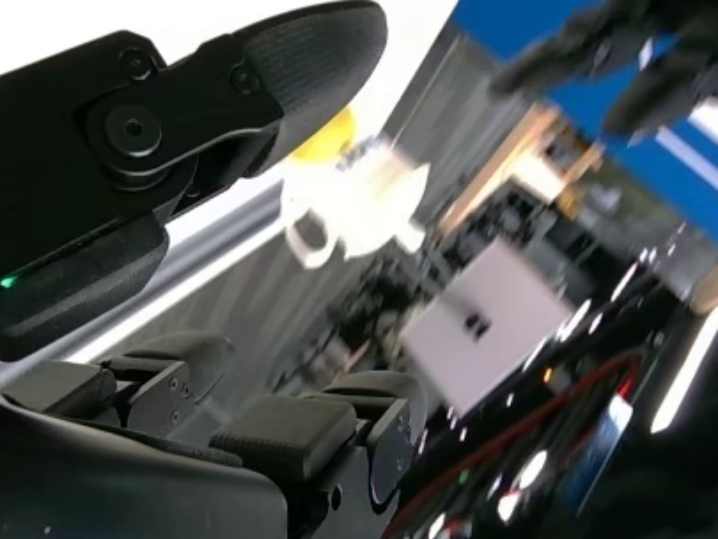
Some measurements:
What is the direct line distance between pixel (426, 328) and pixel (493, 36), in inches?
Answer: Approx. 34.1 in.
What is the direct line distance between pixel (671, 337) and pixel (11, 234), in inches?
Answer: Approx. 202.6 in.
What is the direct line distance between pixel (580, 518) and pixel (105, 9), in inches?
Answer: Approx. 166.8 in.
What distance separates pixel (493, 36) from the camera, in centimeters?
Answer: Approx. 120.6 cm.
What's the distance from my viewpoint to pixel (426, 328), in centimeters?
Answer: Approx. 187.7 cm.
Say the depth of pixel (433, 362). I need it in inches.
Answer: Approx. 73.4 in.
